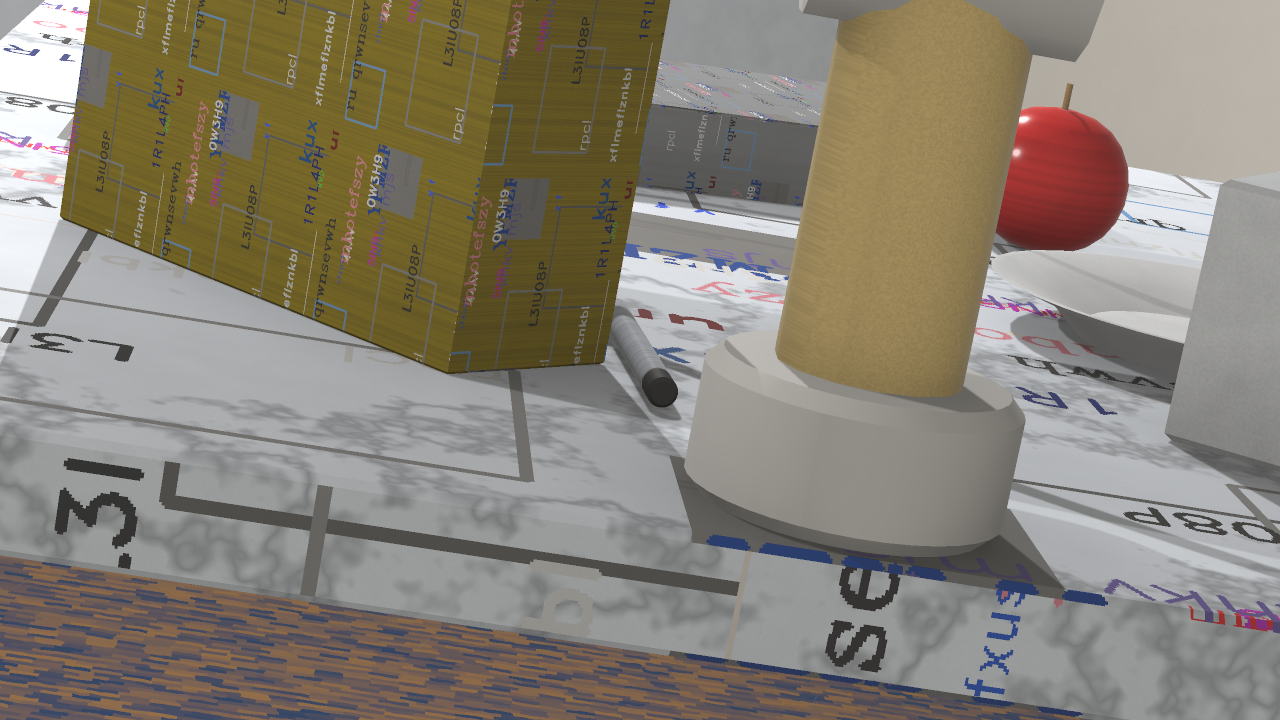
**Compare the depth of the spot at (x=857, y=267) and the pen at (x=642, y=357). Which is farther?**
the pen at (x=642, y=357)

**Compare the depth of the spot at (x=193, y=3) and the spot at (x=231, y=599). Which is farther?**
the spot at (x=231, y=599)

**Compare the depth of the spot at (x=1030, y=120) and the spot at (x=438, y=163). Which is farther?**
the spot at (x=1030, y=120)

